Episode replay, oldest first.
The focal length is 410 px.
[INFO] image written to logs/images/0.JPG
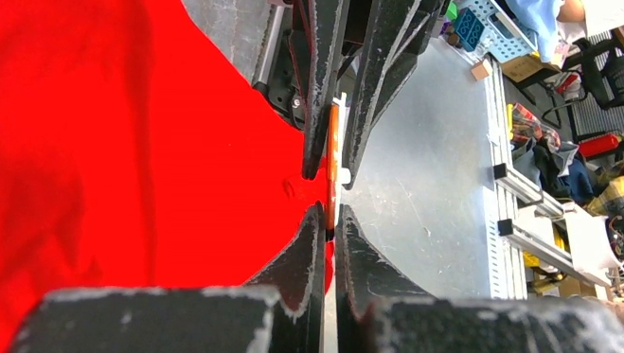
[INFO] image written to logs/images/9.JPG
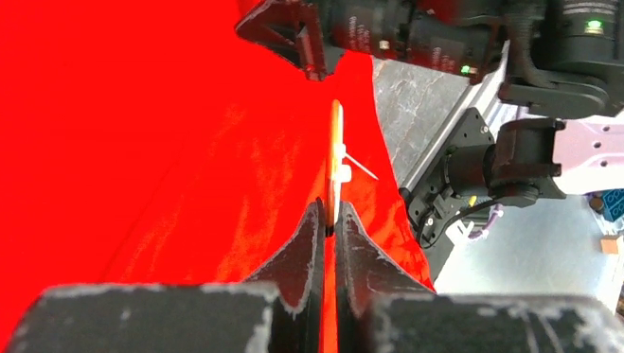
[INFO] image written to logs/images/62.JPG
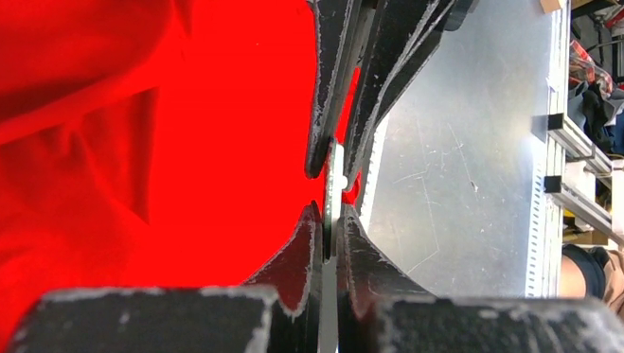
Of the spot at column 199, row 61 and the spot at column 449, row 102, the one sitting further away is the spot at column 449, row 102.
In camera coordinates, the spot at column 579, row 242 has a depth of 0.84 m.
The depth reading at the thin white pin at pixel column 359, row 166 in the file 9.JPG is 0.43 m.
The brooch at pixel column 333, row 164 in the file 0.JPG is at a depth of 0.12 m.
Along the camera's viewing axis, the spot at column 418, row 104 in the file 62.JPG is 0.46 m out.
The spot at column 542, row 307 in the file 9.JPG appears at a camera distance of 0.03 m.
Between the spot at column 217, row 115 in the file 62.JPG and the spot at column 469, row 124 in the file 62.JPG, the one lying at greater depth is the spot at column 469, row 124 in the file 62.JPG.
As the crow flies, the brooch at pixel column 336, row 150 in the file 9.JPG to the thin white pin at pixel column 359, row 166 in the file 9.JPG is 0.32 m.
